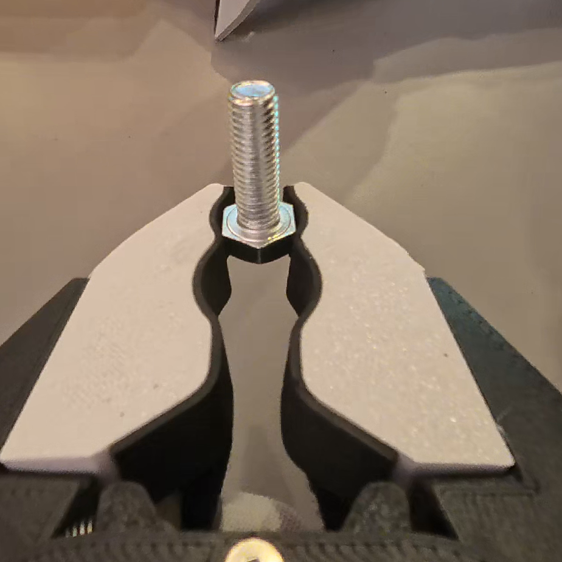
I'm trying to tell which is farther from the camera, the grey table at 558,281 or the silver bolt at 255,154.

the grey table

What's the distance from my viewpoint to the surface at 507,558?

roughly 58 mm

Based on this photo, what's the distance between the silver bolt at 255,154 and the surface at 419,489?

roughly 61 mm

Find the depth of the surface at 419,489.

roughly 65 mm

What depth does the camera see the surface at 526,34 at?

roughly 278 mm

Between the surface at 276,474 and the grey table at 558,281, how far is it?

roughly 141 mm

